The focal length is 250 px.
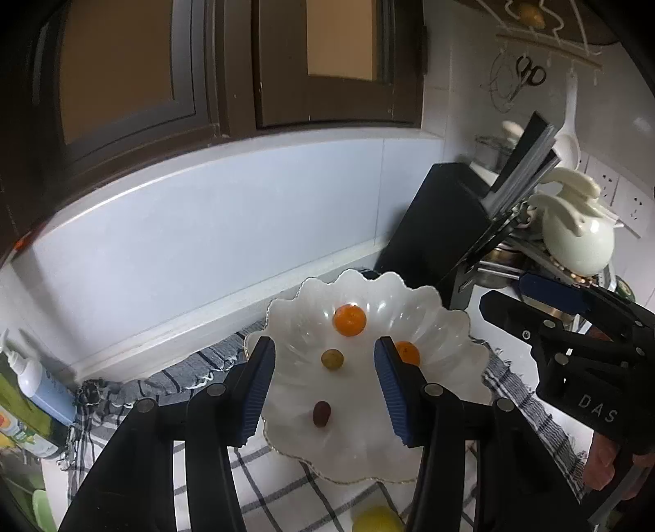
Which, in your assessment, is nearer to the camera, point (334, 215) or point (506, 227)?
point (506, 227)

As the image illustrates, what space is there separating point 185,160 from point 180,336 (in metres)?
0.234

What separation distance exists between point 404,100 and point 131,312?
1.923 ft

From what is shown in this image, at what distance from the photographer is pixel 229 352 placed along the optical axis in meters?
0.326

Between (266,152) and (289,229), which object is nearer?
(266,152)

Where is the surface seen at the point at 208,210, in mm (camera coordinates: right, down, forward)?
(-133, -78, 261)

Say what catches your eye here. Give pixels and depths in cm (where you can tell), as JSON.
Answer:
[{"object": "dark red grape", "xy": [321, 413], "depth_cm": 25.2}, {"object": "green grape", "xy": [332, 359], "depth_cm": 30.6}, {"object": "scalloped white bowl", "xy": [360, 418], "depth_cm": 26.0}, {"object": "orange kumquat", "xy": [349, 320], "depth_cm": 33.6}, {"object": "yellow fruit", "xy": [377, 520]}, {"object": "checked cloth", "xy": [287, 487], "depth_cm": 19.8}]

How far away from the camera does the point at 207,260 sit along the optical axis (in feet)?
0.969

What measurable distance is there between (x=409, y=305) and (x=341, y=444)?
0.693 ft

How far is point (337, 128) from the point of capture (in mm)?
351

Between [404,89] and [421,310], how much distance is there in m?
0.418

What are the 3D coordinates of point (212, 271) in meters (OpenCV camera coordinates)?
(-0.147, -0.008, 0.307)

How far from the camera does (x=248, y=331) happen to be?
35.5cm

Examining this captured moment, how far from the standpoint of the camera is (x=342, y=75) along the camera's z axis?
315mm

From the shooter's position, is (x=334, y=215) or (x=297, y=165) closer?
(x=297, y=165)

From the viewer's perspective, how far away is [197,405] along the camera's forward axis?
0.218 ft

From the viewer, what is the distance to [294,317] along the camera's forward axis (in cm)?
33.1

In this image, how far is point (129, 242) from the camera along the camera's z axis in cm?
21.8
